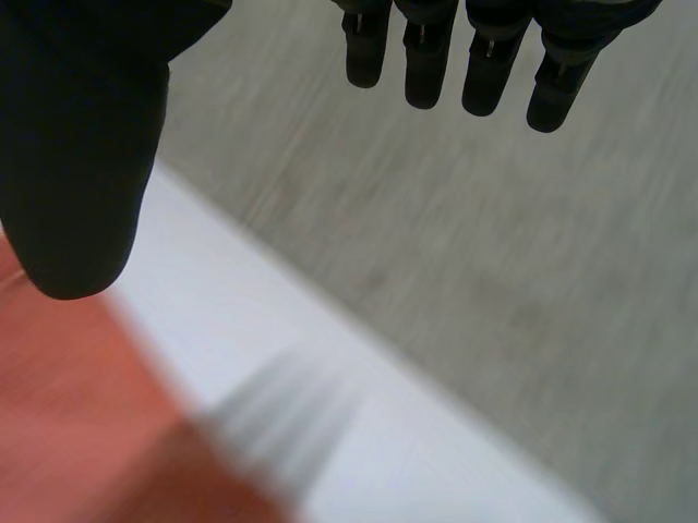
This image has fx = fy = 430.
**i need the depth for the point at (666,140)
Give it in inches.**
19.7

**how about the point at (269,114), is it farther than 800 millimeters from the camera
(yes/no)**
no

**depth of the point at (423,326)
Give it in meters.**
0.599

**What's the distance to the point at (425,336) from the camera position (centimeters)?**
60.0

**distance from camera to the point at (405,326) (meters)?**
0.605

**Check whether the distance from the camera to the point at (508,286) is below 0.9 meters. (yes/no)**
yes

